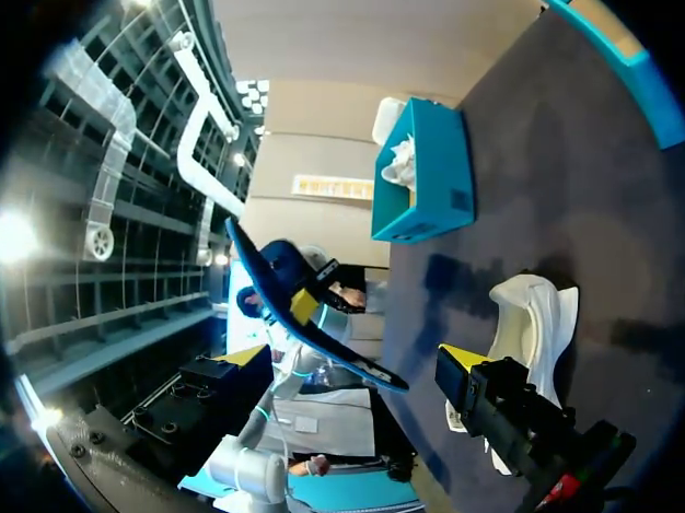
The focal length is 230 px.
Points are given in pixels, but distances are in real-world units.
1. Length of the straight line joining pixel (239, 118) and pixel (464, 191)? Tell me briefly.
~7.13 m
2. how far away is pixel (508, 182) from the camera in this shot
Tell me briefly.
Maybe 0.32 m.
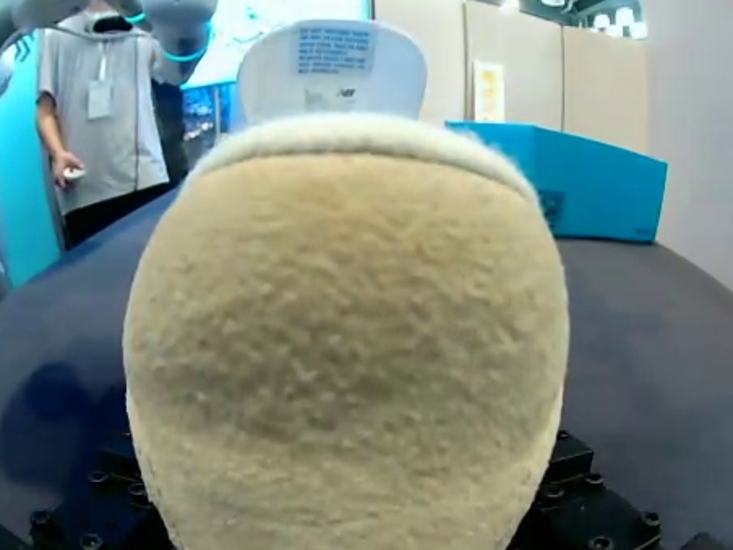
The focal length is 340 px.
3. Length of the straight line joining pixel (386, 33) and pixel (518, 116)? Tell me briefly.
~2.45 m
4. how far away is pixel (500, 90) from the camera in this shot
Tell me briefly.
Maybe 1.98 m.
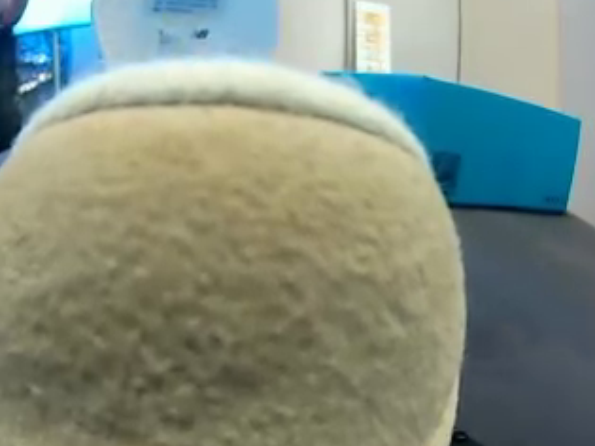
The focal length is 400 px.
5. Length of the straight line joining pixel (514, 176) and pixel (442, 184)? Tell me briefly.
~0.12 m
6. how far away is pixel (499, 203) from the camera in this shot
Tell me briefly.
Maybe 0.47 m.
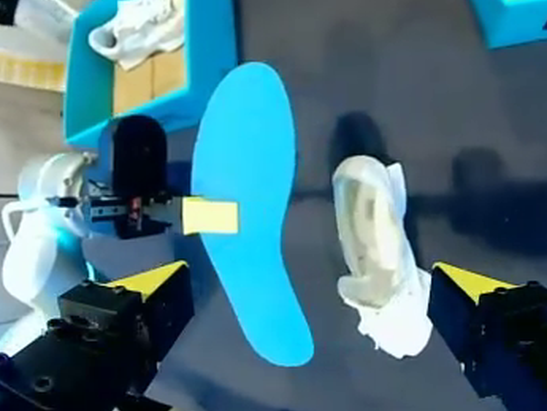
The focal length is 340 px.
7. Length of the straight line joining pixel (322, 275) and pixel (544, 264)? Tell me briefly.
~0.34 m
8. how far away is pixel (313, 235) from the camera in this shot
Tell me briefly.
Maybe 0.51 m.
